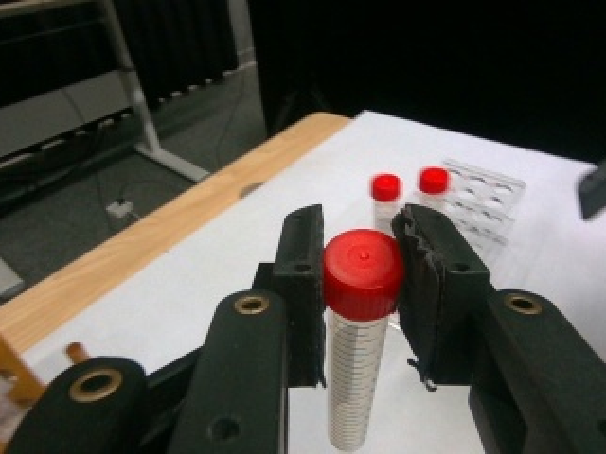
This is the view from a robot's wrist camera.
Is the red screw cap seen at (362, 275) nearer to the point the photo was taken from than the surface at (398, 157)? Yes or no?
Yes.

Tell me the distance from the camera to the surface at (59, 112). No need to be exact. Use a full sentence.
From where the picture was taken, the surface at (59, 112) is about 1530 mm away.

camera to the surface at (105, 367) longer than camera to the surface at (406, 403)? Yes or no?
No.

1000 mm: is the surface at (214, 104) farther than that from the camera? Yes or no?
Yes.

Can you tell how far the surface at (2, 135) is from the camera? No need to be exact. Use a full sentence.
The estimated depth of the surface at (2, 135) from the camera is 1431 mm.

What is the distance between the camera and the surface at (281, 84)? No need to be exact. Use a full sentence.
From the look of it, the surface at (281, 84) is 1528 mm from the camera.

